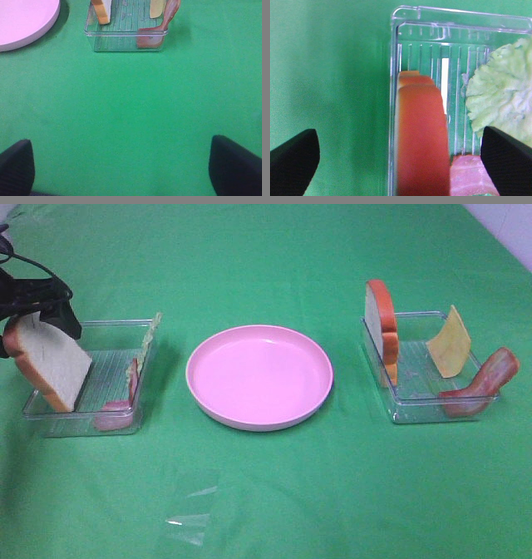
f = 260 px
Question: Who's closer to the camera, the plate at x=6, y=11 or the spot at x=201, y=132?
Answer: That's the spot at x=201, y=132.

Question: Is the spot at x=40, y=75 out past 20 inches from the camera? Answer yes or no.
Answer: no

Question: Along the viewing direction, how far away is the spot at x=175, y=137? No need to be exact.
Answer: 14 inches from the camera.

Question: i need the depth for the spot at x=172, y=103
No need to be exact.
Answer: Its depth is about 15 inches.

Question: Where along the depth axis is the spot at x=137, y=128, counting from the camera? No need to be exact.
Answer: Depth: 14 inches.

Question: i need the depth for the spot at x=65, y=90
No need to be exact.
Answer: 16 inches or so.

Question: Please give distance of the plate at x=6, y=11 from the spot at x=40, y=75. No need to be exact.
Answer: Around 7 inches, point to point.

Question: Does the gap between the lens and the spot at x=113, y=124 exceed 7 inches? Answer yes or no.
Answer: yes

